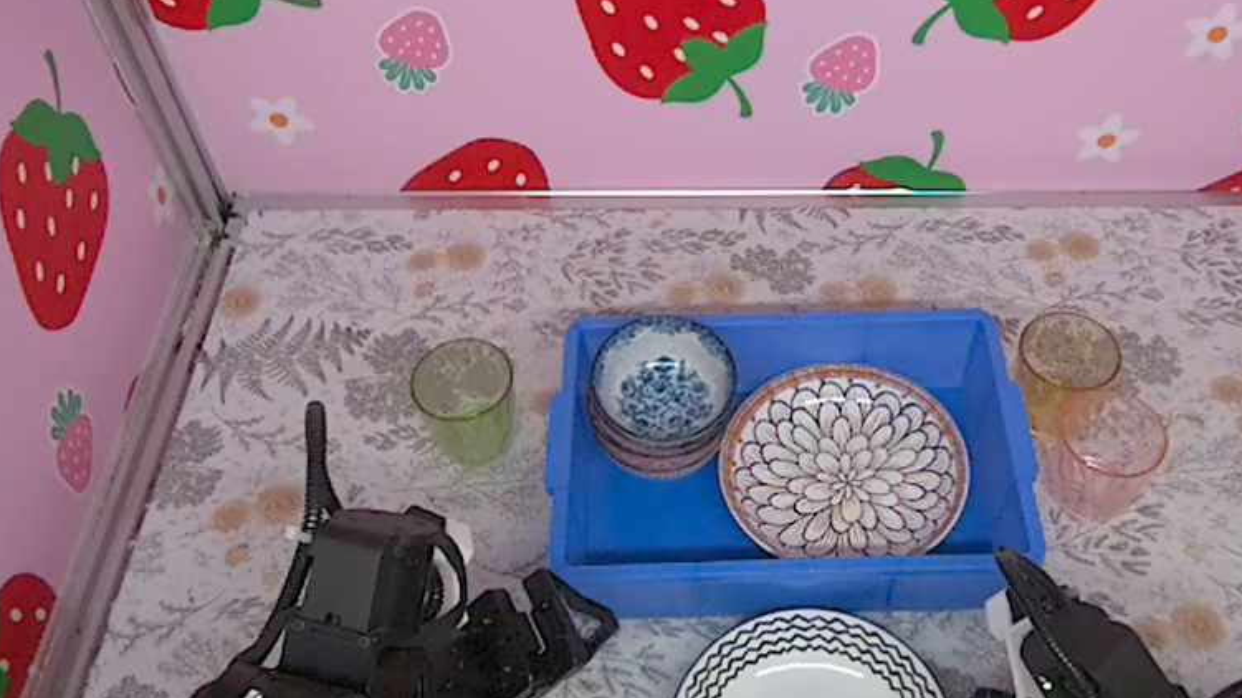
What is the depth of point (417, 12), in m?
1.11
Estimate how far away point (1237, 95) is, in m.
1.18
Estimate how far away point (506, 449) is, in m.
1.04
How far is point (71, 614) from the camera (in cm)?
100.4
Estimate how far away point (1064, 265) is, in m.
1.19
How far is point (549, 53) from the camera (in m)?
1.15
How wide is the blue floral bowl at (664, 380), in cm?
11.4
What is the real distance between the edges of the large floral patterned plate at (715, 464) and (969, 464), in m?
0.21
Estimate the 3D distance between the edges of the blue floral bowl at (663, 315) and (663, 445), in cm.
10.7
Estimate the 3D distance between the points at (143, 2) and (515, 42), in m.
0.33
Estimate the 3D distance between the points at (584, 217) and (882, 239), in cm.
30.4
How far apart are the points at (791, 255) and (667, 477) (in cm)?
31.9
